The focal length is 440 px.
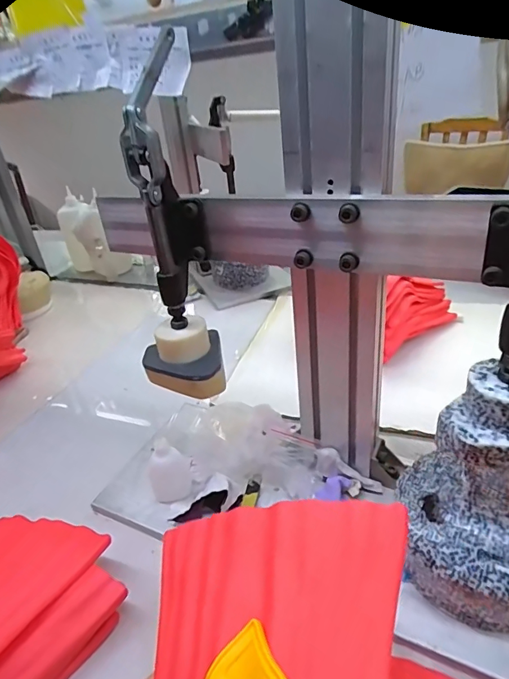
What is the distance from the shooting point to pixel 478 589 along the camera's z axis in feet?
1.078

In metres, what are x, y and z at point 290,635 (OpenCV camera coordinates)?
(0.021, 0.171, 0.253)

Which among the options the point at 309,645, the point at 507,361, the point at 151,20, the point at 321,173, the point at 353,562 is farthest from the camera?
the point at 151,20

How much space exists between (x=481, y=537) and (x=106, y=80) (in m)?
0.568

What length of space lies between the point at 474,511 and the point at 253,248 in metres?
0.309

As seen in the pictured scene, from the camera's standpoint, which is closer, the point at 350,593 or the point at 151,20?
the point at 350,593

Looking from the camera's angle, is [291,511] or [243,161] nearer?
[291,511]

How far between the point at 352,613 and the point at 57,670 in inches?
10.69

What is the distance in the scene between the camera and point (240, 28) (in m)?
0.400

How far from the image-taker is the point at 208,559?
0.318m

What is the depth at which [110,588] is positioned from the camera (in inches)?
15.76

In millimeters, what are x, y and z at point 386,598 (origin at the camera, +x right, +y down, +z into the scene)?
(79, 155, 262)

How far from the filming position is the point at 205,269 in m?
1.119

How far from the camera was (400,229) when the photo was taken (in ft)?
1.096

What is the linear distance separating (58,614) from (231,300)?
711 mm

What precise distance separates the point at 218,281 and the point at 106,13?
62.5 centimetres

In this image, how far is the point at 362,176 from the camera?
0.333 m

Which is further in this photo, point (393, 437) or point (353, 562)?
point (393, 437)

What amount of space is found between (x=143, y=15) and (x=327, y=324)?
35.4 centimetres

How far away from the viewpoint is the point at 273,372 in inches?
32.11

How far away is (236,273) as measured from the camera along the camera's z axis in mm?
1002

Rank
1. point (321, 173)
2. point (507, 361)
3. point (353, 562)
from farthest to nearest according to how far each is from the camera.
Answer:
point (321, 173) → point (507, 361) → point (353, 562)

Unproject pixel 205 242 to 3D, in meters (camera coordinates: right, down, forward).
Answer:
(-0.046, -0.091, 0.411)
